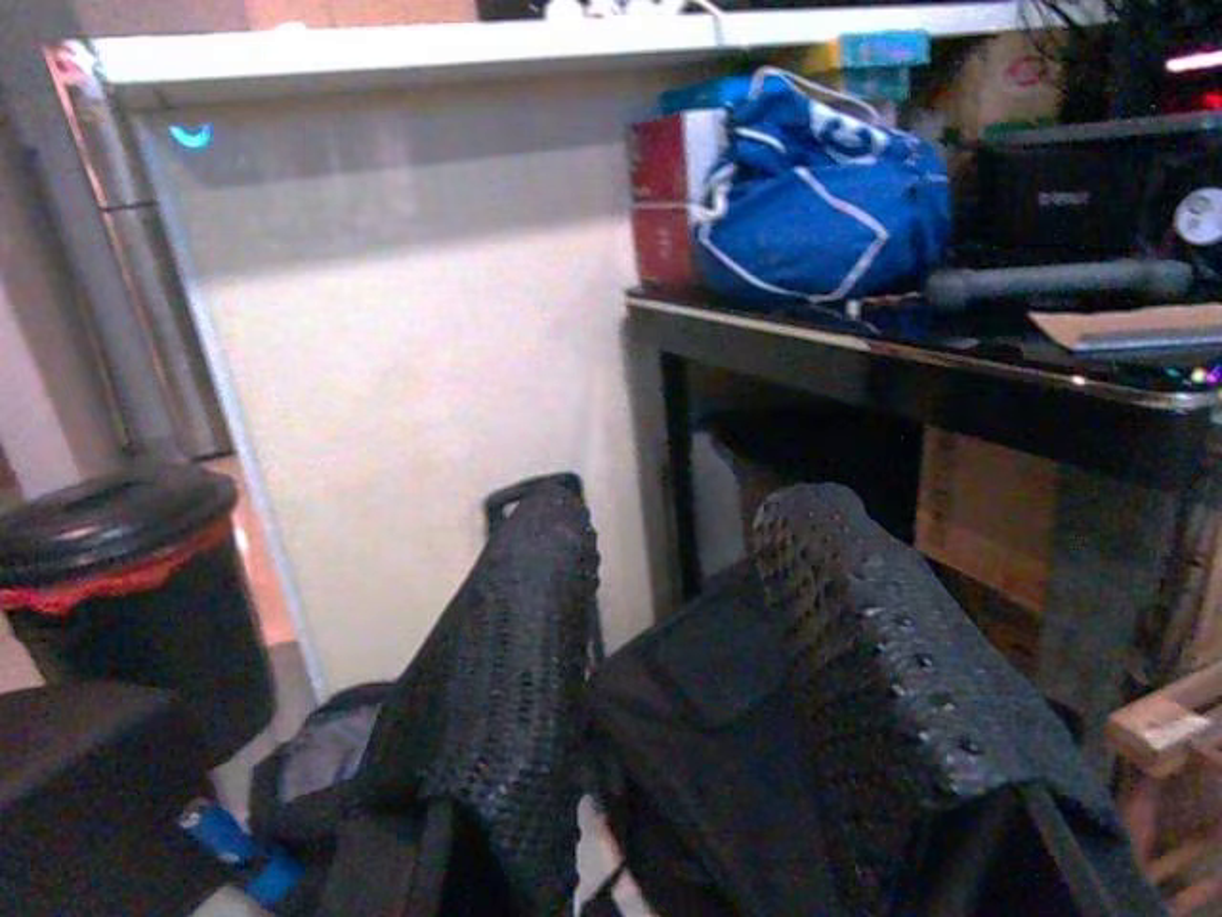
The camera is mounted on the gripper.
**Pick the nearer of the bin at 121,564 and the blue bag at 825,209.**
Should be the blue bag.

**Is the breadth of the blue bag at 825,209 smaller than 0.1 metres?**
No.

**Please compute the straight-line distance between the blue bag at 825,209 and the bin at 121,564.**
I'd say 95.8 centimetres.

